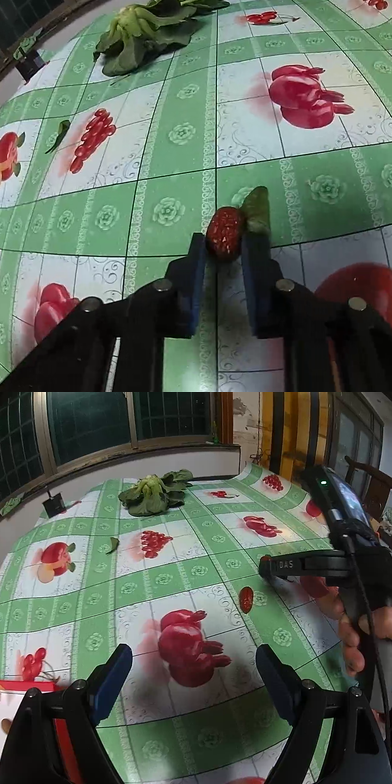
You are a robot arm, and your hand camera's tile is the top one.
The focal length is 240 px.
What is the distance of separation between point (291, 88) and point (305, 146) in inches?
2.65

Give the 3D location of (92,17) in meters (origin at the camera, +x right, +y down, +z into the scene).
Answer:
(-0.552, -0.869, 0.858)

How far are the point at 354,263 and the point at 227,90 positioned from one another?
0.564 feet

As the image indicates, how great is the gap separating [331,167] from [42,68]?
1.487 ft

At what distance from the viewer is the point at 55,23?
0.832 meters

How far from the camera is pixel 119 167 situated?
0.191 m

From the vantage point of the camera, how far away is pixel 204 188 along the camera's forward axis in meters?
0.153

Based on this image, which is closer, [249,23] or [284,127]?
[284,127]

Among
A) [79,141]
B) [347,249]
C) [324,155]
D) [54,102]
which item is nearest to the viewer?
[347,249]

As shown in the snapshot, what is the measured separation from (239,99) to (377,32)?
223 mm

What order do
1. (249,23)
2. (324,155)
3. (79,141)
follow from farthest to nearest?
(249,23), (79,141), (324,155)

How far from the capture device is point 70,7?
837 mm

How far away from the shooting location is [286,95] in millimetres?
172

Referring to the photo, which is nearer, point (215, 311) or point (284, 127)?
point (215, 311)

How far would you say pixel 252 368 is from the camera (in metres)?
0.094

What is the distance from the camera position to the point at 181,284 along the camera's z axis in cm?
8.7

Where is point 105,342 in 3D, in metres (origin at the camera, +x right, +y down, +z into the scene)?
(-0.033, 0.051, 0.067)

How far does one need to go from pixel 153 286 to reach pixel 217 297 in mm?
49

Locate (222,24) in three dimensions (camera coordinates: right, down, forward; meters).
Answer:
(0.033, -0.256, 0.288)

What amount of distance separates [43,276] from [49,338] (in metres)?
0.140

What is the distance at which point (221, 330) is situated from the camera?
10.9 centimetres

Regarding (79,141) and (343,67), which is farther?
(79,141)

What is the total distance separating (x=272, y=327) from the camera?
68 millimetres
